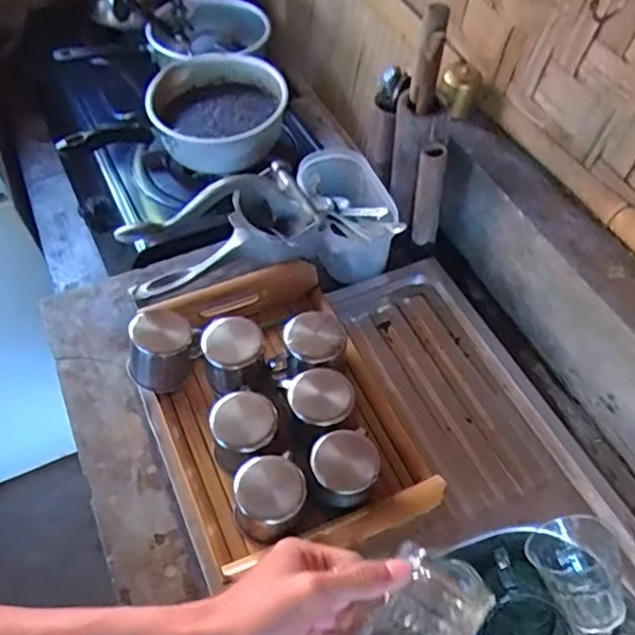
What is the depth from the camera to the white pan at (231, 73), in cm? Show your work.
Edges: (144, 106), (288, 106)
Actual size parallel to the image plane ≈ 21.1 cm
Size in the image = 288 - 144 = 144 px
Focal length ≈ 610 px
Depth = focal length · actual size / size in the image = 610 · 21.1 / 144 = 89.4 cm
